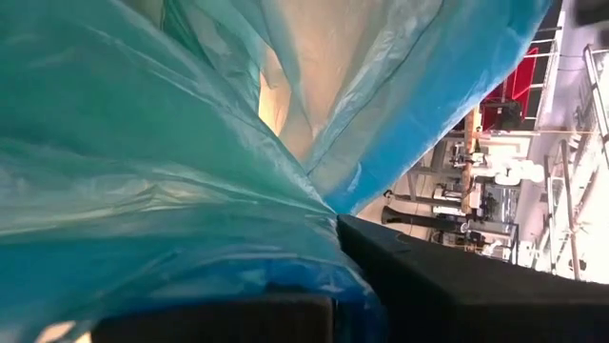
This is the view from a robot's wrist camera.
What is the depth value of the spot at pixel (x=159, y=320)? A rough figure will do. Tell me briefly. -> Seen from the camera, the spot at pixel (x=159, y=320) lies at a depth of 36 millimetres.
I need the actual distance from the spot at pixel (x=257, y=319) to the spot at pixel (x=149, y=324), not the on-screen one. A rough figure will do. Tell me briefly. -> The spot at pixel (x=257, y=319) and the spot at pixel (x=149, y=324) are 13 millimetres apart.
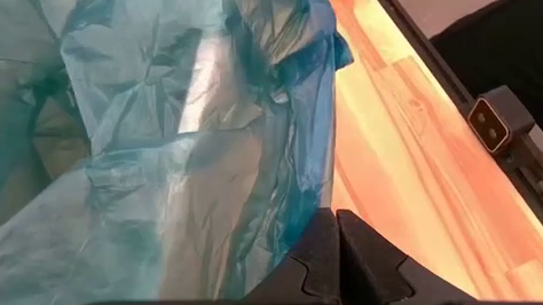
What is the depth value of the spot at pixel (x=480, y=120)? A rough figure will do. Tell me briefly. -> Seen from the camera, the spot at pixel (x=480, y=120) lies at a depth of 329 millimetres.
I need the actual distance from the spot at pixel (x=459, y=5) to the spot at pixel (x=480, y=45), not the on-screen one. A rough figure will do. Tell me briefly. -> The spot at pixel (x=459, y=5) and the spot at pixel (x=480, y=45) are 859 millimetres apart.
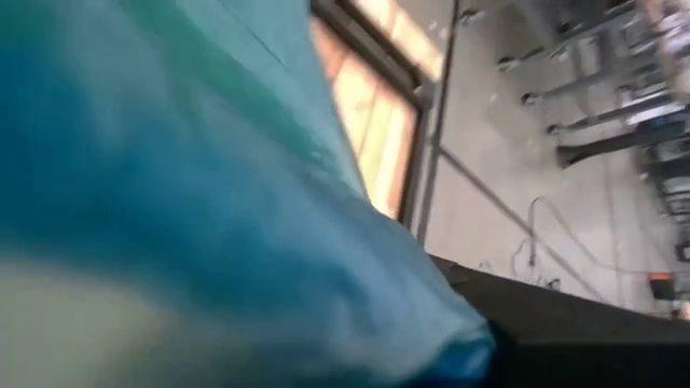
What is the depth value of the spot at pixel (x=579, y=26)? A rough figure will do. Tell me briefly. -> Seen from the camera, the spot at pixel (x=579, y=26) lies at a depth of 2836 millimetres.
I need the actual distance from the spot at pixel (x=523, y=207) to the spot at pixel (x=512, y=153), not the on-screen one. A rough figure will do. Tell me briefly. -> The spot at pixel (x=523, y=207) and the spot at pixel (x=512, y=153) are 438 millimetres apart.
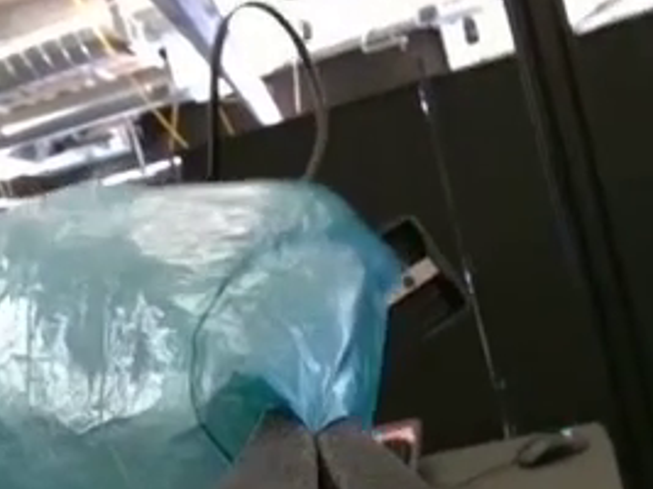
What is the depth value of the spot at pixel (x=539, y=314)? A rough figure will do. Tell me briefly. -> Seen from the camera, the spot at pixel (x=539, y=314) lies at a depth of 2492 millimetres.
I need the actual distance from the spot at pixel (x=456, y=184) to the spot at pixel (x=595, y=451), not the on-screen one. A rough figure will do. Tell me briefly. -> The spot at pixel (x=456, y=184) and the spot at pixel (x=595, y=451) are 1220 millimetres apart.
